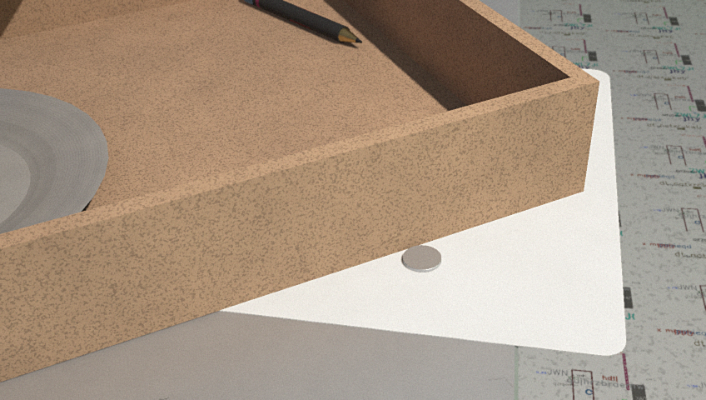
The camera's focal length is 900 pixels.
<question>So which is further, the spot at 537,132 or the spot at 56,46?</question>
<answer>the spot at 56,46</answer>
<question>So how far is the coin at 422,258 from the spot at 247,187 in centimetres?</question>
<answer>~11.4 cm</answer>
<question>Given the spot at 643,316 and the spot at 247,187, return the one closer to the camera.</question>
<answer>the spot at 247,187</answer>
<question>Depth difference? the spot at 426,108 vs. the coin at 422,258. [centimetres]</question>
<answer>~13.0 cm</answer>
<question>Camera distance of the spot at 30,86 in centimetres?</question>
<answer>~66.9 cm</answer>
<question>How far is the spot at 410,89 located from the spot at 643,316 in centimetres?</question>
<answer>~101.9 cm</answer>
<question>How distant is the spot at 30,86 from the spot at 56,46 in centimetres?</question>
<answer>~6.6 cm</answer>
